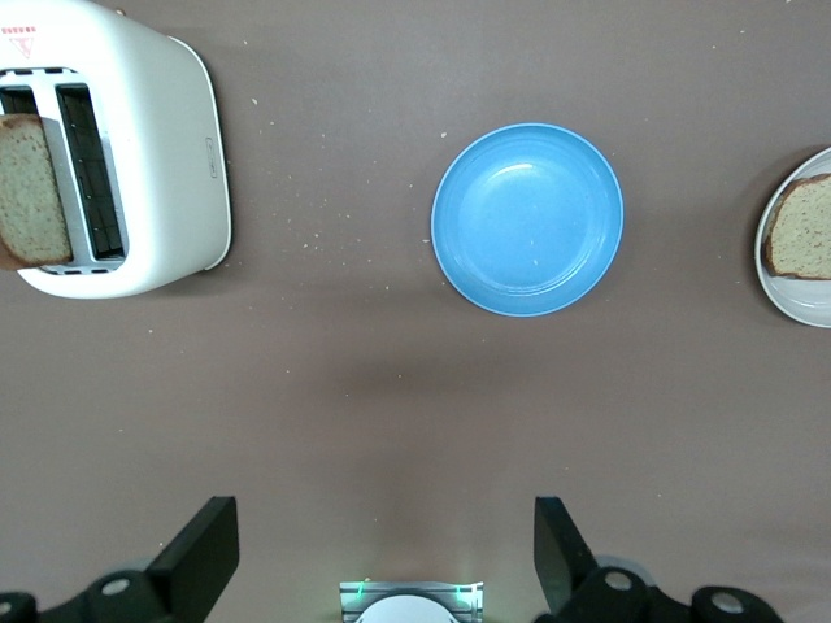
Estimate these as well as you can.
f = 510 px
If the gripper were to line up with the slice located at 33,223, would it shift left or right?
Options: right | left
left
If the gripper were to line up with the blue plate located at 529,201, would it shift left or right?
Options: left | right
right
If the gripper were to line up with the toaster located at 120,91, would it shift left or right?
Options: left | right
left
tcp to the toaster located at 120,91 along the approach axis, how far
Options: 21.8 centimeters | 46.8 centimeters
21.8 centimeters
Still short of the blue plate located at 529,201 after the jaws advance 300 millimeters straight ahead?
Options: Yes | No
Yes
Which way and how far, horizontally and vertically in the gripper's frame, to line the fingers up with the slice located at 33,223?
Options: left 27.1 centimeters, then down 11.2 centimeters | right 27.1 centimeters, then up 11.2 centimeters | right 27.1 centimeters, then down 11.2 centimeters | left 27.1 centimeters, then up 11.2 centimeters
left 27.1 centimeters, then up 11.2 centimeters
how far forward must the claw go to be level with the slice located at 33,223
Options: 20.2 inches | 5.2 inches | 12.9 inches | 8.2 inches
8.2 inches
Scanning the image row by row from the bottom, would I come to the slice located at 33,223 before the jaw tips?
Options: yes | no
no
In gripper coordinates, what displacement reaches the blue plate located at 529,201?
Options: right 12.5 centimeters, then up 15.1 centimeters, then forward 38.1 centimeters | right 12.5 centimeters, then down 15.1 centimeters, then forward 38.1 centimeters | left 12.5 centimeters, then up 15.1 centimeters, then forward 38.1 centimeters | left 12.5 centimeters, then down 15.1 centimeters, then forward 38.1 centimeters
right 12.5 centimeters, then up 15.1 centimeters, then forward 38.1 centimeters
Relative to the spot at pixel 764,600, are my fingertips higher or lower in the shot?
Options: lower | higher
higher
